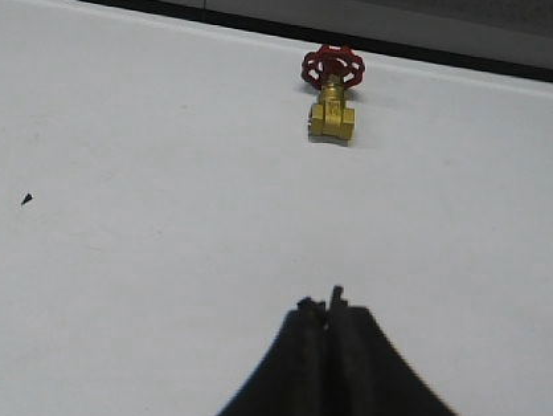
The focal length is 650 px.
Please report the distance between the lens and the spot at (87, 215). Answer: About 16.8 in
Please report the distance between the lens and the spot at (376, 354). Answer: About 4.0 in
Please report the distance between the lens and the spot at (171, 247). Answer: About 16.5 in
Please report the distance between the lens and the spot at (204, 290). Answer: About 15.8 in
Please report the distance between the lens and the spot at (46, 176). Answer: About 17.4 in
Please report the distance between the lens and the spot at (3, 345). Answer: About 14.2 in
